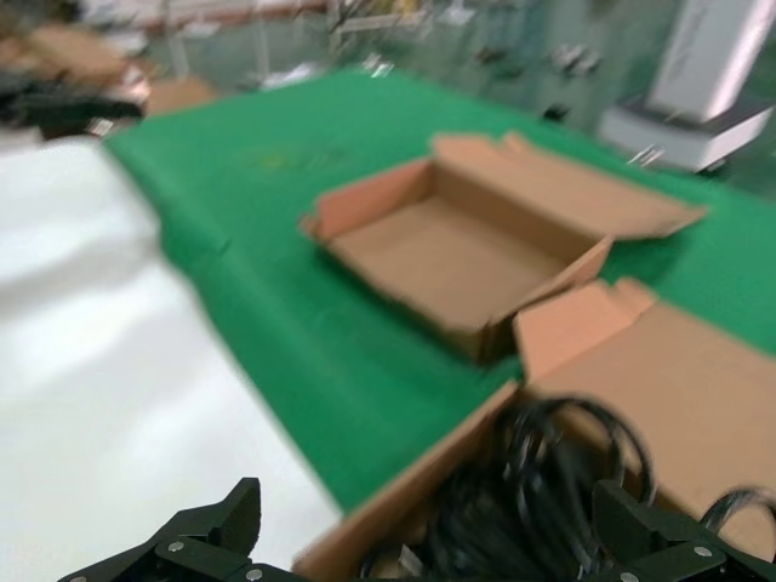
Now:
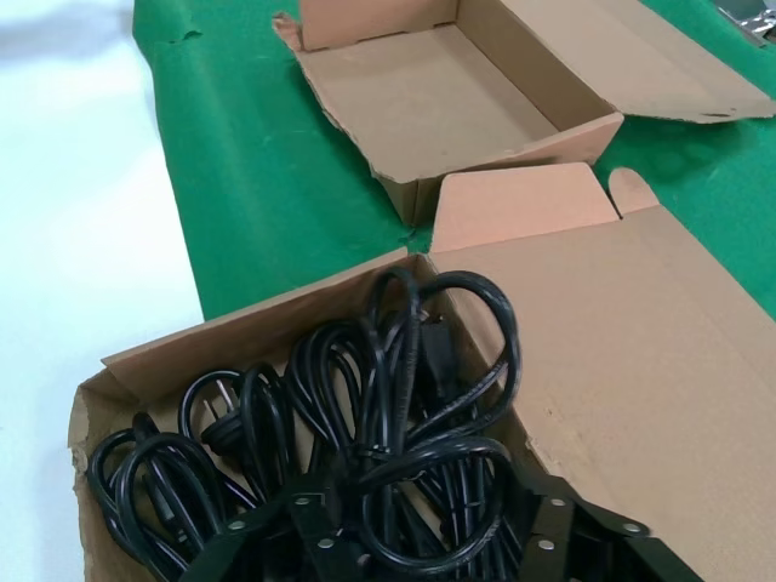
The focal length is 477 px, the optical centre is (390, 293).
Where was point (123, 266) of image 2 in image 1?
[231, 467]
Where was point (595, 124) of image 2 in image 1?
[595, 250]
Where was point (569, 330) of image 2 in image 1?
[667, 417]
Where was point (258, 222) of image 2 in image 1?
[347, 393]
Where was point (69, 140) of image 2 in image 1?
[134, 359]
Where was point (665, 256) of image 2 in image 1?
[691, 339]
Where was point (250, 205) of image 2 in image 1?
[333, 380]
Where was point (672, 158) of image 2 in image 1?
[646, 262]
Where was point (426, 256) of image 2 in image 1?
[530, 385]
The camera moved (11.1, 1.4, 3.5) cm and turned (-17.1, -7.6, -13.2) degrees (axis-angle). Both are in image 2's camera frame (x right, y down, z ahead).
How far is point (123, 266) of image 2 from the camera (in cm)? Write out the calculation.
In image 1: (231, 467)
Lens distortion: small
With the camera's turn undone = (231, 467) rotated by (17.1, 7.6, 13.2) degrees = (288, 285)
Shift in x = 288 - 123 = 165 px
Pixels from centre = 288 - 390 = -102 px
Depth = (focal length · move right - pixels from centre · move ahead) / shift = (477 · 11.1 - (-102) · 3.5) / 165 = (5294.7 - (-357)) / 165 = 5651.7 / 165 = 34.3 cm
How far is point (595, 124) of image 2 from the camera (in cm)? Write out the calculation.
In image 1: (595, 250)
Lens distortion: small
With the camera's turn undone = (595, 250) rotated by (17.1, 7.6, 13.2) degrees = (714, 155)
Shift in x = 714 - 595 = 119 px
Pixels from centre = 714 - 390 = 324 px
Depth = (focal length · move right - pixels from centre · move ahead) / shift = (477 · 11.1 - 324 · 3.5) / 119 = (5294.7 - 1134) / 119 = 4160.7 / 119 = 35.0 cm
